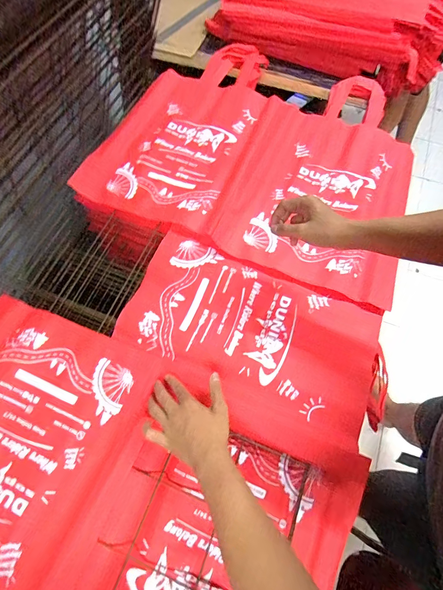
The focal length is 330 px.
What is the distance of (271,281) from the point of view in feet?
2.06

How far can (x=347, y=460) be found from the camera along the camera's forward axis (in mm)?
507

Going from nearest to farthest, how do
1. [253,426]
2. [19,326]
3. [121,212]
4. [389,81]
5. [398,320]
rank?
[253,426]
[19,326]
[121,212]
[389,81]
[398,320]

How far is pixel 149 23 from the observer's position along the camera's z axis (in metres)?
0.72

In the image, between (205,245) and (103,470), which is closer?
(103,470)

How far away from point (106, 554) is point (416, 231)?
0.61 metres

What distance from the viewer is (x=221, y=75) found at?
3.055 feet

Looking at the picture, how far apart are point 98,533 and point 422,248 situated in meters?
0.60

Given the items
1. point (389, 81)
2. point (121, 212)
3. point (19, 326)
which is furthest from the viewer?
point (389, 81)

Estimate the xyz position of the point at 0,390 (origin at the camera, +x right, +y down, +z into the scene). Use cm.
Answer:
(-36.0, 15.5, 53.2)

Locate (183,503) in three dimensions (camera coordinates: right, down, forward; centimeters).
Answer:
(-5.7, 31.4, 49.3)

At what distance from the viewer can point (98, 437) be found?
51.7 cm

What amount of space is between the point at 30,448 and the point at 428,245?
64.4 centimetres

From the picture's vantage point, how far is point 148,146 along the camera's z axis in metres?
0.78

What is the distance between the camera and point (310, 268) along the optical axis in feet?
2.08

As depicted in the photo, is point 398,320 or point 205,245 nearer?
point 205,245

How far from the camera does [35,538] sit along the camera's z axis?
1.510ft

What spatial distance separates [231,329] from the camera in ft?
1.94

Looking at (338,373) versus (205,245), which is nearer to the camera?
(338,373)

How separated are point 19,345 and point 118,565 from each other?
37.2cm

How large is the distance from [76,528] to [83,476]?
0.07 m

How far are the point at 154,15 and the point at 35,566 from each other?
1.03 metres

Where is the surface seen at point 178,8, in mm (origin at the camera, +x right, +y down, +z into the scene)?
(-170, -1145, 1305)
